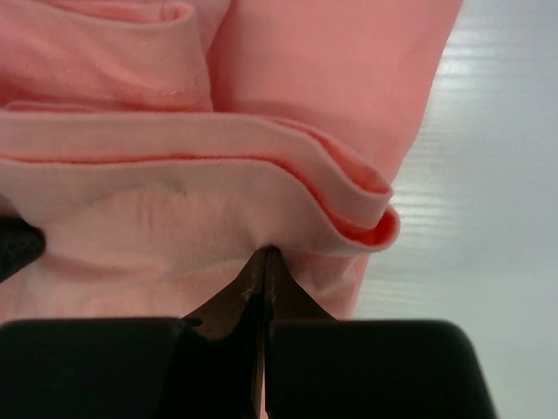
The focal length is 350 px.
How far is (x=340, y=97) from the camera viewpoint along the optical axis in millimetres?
120

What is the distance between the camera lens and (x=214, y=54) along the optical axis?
0.121 meters

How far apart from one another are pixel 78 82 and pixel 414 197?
13.2 centimetres

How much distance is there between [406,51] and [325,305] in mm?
101

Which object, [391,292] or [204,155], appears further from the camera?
[391,292]

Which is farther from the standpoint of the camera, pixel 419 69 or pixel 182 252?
pixel 182 252

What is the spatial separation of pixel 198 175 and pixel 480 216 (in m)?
0.111

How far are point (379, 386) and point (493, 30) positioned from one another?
124 mm

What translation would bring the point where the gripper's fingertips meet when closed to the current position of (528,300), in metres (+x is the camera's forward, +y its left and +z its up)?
(0.000, -0.114, -0.020)

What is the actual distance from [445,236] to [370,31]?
0.084m

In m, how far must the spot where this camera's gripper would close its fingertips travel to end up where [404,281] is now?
0.061

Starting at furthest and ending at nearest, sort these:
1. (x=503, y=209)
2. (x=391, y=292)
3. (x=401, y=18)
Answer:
(x=391, y=292), (x=503, y=209), (x=401, y=18)

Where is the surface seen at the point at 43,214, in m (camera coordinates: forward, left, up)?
(0.138, 0.096, -0.001)

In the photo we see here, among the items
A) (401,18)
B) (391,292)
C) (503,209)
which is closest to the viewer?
(401,18)

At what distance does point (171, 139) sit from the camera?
0.122 meters

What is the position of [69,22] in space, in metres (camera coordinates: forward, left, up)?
(0.114, 0.071, 0.064)

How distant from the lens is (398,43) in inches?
4.43

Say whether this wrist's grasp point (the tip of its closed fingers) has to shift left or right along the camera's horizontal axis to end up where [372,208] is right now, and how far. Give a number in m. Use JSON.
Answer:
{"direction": "right", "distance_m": 0.038}

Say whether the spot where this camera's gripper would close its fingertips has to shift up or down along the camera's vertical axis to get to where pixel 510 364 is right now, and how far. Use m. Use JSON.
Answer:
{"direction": "down", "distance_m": 0.054}

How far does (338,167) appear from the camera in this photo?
0.393 feet

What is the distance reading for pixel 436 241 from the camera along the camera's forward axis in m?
0.142

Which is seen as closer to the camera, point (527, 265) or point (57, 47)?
point (57, 47)

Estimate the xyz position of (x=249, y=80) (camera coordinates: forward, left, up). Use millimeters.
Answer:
(122, 11, 46)

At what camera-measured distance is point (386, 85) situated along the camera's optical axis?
4.62 inches

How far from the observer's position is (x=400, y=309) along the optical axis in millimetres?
158

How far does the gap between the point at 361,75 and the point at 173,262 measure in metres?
0.102

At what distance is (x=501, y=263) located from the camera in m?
0.143
